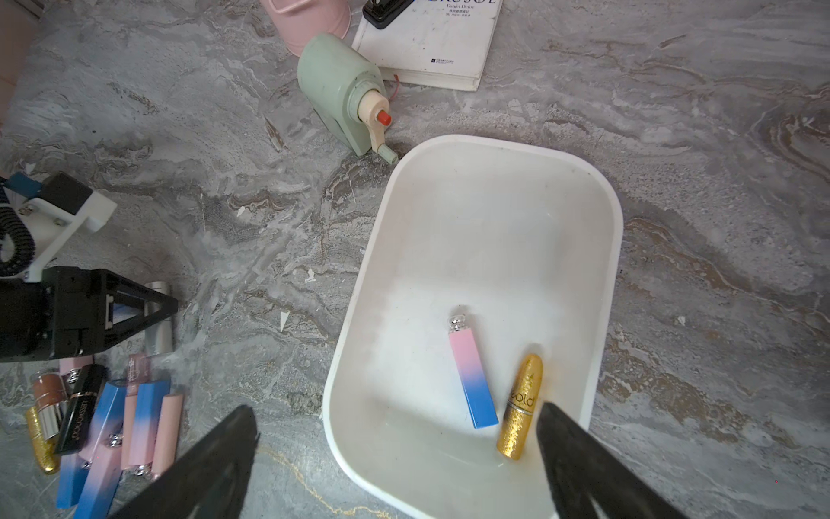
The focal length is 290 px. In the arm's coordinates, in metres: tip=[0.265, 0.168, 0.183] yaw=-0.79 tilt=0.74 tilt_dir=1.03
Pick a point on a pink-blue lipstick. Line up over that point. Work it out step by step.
Pink-blue lipstick: pixel (474, 378)
Where the gripper would land: (444, 369)
Offset right in the image ≈ 0.025 m
Offset up in the image ≈ -0.004 m
Image right, in the arm's axes = (cos(yaw), sin(yaw)) = (cos(-0.79), sin(-0.79)) = (0.704, -0.710)
Image up, in the arm's axes = (-sin(yaw), cos(yaw)) = (0.710, 0.704)
Move = offset right × image right + offset up × image up = 0.025 × (0.704, -0.710) + (-0.004) × (0.710, 0.704) = (0.015, -0.021) m
Target = tip + move = (0.265, 0.168) + (0.015, -0.021) = (0.280, 0.147) m
Distance to move = √(0.015² + (-0.021)²) = 0.026 m
Lined up already (within 0.02 m)? 0.026 ≥ 0.02, so no
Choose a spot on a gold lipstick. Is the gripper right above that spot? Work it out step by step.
Gold lipstick: pixel (521, 403)
Where the gripper would land: (444, 369)
Offset right in the image ≈ 0.060 m
Offset up in the image ≈ -0.022 m
Image right, in the arm's axes = (cos(yaw), sin(yaw)) = (cos(-0.79), sin(-0.79)) = (0.704, -0.710)
Image up, in the arm's axes = (-sin(yaw), cos(yaw)) = (0.710, 0.704)
Move = offset right × image right + offset up × image up = 0.060 × (0.704, -0.710) + (-0.022) × (0.710, 0.704) = (0.027, -0.058) m
Target = tip + move = (0.265, 0.168) + (0.027, -0.058) = (0.292, 0.110) m
Distance to move = √(0.027² + (-0.058)²) = 0.064 m
Lined up (within 0.02 m)? 0.064 ≥ 0.02, so no
